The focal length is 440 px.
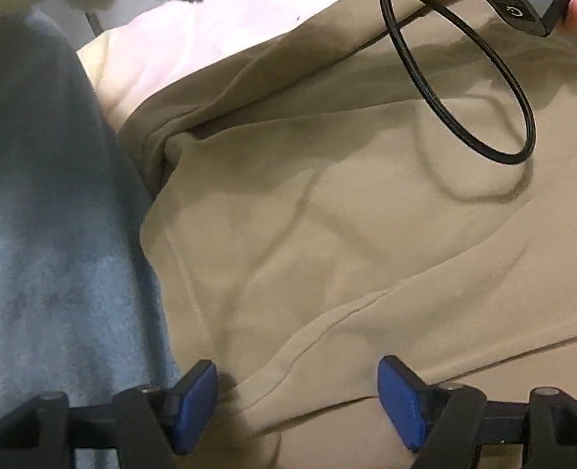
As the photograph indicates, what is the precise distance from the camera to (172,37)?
397 mm

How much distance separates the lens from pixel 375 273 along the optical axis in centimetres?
18.3

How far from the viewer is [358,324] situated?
162 millimetres

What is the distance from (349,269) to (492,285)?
6.0 cm

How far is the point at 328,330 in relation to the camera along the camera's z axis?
0.163 metres

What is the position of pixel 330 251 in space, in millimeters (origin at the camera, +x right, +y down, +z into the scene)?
(18, 7, 193)

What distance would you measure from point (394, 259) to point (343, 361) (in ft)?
0.167

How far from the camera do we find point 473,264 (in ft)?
0.543

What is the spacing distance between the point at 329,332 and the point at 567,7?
198 millimetres

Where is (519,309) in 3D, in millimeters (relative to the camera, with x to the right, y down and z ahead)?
(89, 28, 153)

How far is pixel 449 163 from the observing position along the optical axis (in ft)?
0.672

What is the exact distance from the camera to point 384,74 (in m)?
0.259

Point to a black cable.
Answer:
(462,91)

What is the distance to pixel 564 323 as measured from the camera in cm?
14.6

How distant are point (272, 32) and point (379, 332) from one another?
284mm
